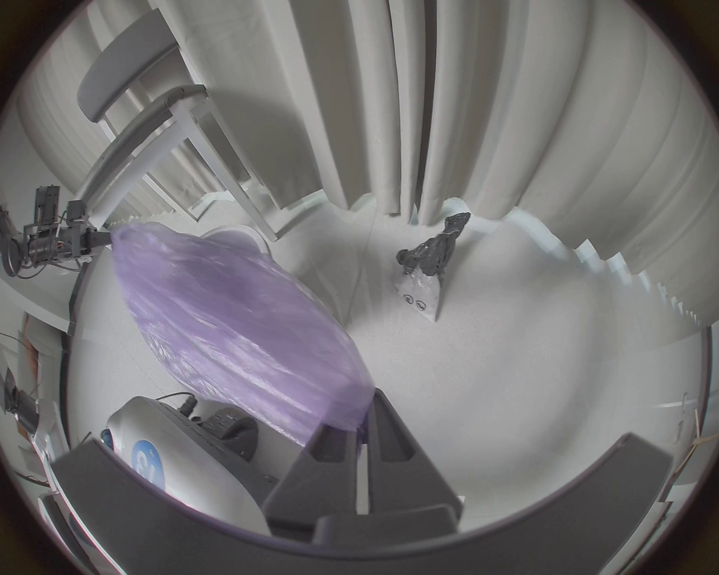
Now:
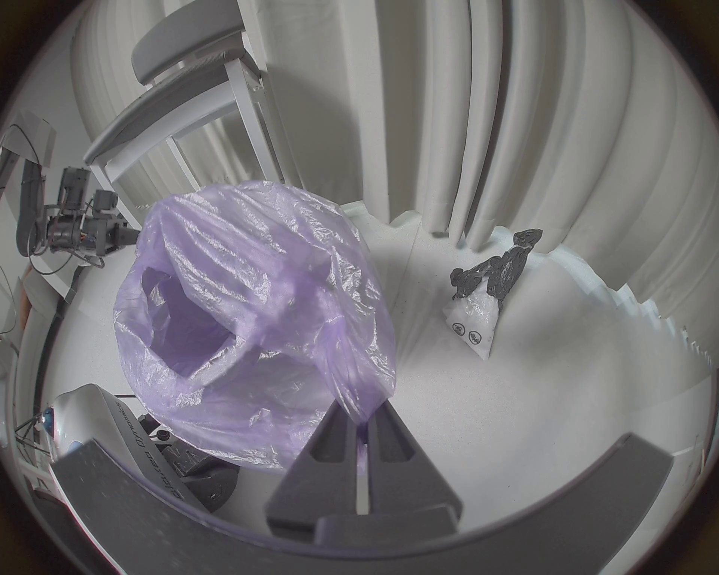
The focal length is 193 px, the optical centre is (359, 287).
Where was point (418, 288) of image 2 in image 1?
[376, 266]
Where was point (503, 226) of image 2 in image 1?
[457, 197]
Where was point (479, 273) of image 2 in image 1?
[417, 254]
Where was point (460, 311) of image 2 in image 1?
[407, 285]
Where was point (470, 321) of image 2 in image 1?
[416, 292]
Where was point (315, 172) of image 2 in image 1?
[275, 173]
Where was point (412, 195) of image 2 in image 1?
[366, 180]
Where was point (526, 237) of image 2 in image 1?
[455, 221]
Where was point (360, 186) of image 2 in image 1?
[318, 178]
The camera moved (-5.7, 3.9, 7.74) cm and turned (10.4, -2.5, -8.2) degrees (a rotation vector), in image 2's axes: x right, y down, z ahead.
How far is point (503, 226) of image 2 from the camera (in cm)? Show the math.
Match in image 1: (457, 197)
Lens distortion: too large to triangulate
Depth ~ 42.2 cm
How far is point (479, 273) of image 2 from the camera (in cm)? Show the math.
Match in image 1: (417, 254)
Lens distortion: too large to triangulate
Depth ~ 25.9 cm
